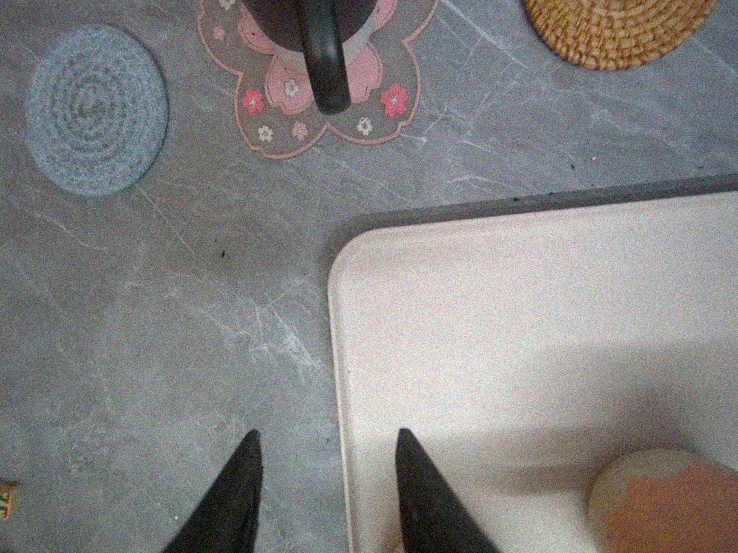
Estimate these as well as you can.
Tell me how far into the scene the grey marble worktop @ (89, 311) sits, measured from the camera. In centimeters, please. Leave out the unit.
20.3
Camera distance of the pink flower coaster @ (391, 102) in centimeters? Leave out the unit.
19.6
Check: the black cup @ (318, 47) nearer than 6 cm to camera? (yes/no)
no
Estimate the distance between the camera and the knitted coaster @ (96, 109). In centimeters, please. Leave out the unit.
18.7
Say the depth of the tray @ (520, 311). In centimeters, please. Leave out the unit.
20.7
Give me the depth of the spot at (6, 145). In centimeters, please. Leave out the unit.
19.3
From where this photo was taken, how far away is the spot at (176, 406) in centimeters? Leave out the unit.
21.0
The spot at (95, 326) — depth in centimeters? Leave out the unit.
20.4
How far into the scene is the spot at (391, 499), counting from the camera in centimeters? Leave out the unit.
21.5
